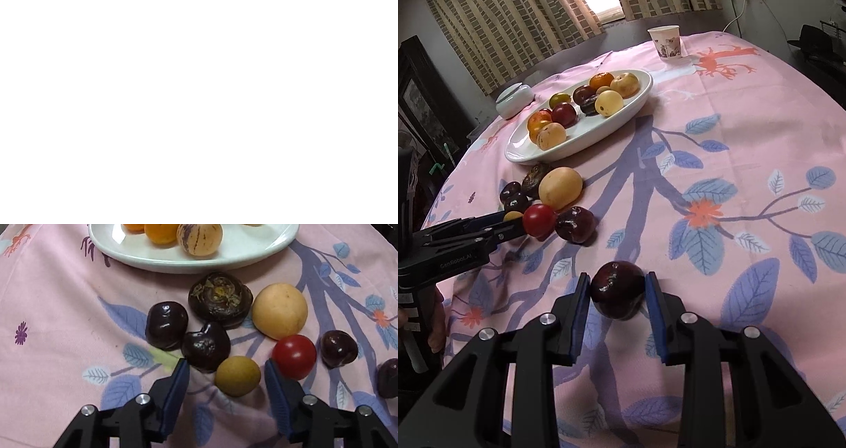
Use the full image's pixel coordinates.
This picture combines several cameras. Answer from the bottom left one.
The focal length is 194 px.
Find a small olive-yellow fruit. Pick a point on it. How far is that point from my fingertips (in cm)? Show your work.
Where the fingertips would meet: at (226, 364), depth ≈ 13.1 cm
Small olive-yellow fruit: at (237, 376), depth ≈ 10.7 cm
Forward = object depth − fingertip depth = 10.7 − 13.1 = -2.4 cm
Right of the fingertips ≈ 0.6 cm
Down from the fingertips ≈ 0.2 cm
Straight-line distance = √(forward² + right² + down²) = √((-2.4)² + 0.6² + 0.2²) = 2.5 cm
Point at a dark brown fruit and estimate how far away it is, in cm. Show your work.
Location: (220, 299)
Opposite edges: (192, 286), (249, 310)
Apparent size = √((249 − 192)² + (310 − 286)²) = 62 px
Actual size ≈ 4.6 cm
Distance from the camera = focal length × actual size ÷ apparent size = 194 × 4.6 ÷ 62 = 14.4 cm
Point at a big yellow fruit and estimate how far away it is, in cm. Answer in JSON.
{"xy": [279, 311], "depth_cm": 12.9}
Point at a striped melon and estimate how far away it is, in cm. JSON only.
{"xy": [199, 236], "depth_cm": 15.2}
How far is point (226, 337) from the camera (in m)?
0.126
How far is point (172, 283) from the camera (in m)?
0.162
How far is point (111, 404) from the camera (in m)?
0.102
